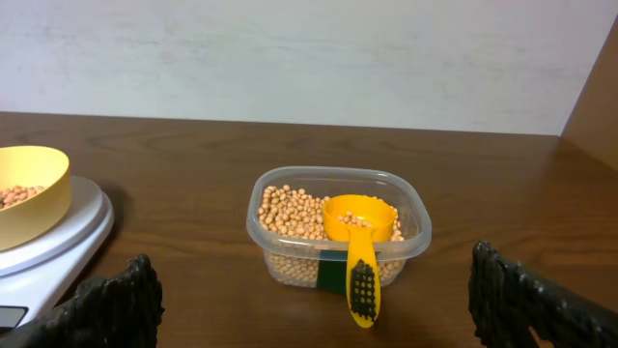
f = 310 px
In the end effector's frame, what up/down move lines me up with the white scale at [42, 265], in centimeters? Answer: Down: 11.3 centimeters.
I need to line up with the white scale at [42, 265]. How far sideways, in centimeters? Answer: Left: 22.9 centimeters.
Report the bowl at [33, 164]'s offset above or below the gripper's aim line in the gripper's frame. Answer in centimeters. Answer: Down: 5.3 centimeters.
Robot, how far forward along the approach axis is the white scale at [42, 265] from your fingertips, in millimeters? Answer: 137 millimeters.
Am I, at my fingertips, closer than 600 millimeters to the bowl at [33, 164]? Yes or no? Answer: Yes.
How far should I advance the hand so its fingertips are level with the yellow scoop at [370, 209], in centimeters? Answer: 19.8 centimeters.
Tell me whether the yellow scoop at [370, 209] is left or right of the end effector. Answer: Right.
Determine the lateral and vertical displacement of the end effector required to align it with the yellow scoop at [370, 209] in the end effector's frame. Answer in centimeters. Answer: Right: 6.3 centimeters and down: 9.2 centimeters.
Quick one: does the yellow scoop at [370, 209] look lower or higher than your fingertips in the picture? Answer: Higher.
